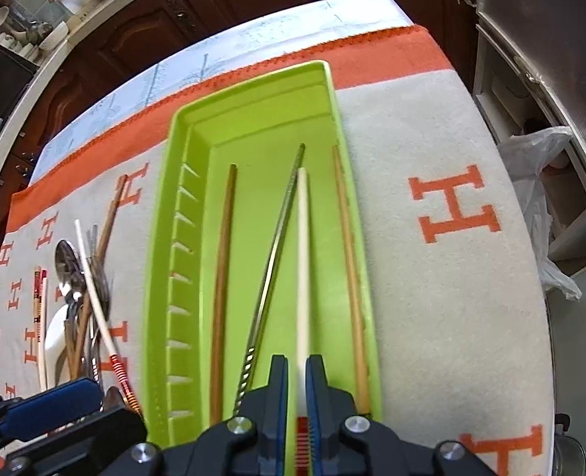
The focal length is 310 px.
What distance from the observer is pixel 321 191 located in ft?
0.610

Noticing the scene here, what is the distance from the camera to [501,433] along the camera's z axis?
0.100 meters

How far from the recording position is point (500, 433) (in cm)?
10.0

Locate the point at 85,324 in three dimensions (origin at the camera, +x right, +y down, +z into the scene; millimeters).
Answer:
(-170, 64, 205)

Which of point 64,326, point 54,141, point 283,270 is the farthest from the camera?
point 54,141

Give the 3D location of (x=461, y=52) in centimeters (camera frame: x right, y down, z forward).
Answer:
(47.7, -56.1, 68.9)

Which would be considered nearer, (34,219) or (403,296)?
(403,296)

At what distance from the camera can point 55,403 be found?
98mm

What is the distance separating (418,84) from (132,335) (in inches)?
10.88

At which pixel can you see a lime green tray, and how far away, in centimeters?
(193,147), 21.2 centimeters

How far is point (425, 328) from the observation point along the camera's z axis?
139 millimetres

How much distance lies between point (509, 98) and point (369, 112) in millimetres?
729

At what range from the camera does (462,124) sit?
0.171 metres

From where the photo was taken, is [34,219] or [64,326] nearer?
[64,326]

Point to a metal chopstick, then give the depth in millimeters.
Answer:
(274,259), 177 millimeters

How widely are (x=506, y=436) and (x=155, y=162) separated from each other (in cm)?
32.0

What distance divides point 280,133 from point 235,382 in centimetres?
16.9

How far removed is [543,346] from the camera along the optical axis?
108mm

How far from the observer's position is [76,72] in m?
0.610
